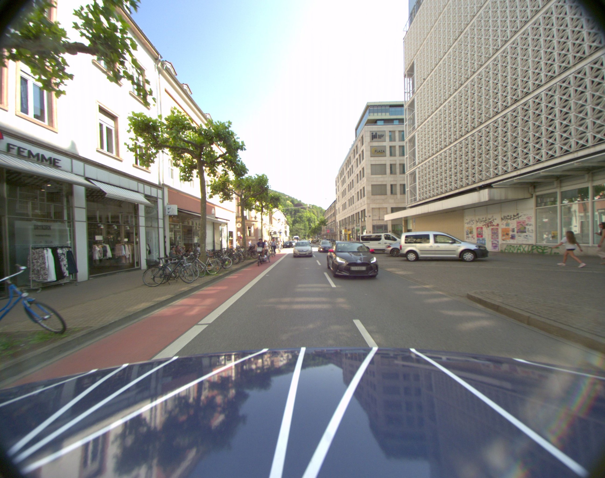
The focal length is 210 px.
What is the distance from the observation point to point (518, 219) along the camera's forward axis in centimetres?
1415

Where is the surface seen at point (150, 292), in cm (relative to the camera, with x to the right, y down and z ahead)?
(-529, 176, 734)

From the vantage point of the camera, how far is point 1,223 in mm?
14072

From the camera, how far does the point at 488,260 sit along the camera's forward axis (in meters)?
12.0

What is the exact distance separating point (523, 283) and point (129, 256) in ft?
57.0

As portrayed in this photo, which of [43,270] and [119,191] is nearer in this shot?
[43,270]

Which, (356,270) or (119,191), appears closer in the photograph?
(356,270)

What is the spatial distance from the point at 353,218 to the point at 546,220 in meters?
44.8

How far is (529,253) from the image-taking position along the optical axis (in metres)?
13.3

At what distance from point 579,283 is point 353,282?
663 centimetres

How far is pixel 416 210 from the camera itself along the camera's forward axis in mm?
21589

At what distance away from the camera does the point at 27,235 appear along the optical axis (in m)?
7.34

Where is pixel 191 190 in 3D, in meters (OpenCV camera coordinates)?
(-10.14, -4.56, 19.21)

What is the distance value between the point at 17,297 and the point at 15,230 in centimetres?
222

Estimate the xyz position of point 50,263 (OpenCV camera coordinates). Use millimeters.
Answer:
(-8789, 776, 7361)

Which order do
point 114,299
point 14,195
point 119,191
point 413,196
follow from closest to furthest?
1. point 114,299
2. point 14,195
3. point 119,191
4. point 413,196

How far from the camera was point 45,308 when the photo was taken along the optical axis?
19.4ft

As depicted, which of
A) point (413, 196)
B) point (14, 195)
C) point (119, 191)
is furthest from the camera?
point (413, 196)

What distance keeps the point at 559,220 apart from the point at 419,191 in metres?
13.2

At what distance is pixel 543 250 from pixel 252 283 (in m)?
16.8

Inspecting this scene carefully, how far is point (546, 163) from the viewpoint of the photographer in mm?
11573

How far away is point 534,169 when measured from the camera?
1221 cm

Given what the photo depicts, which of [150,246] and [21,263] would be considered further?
[150,246]
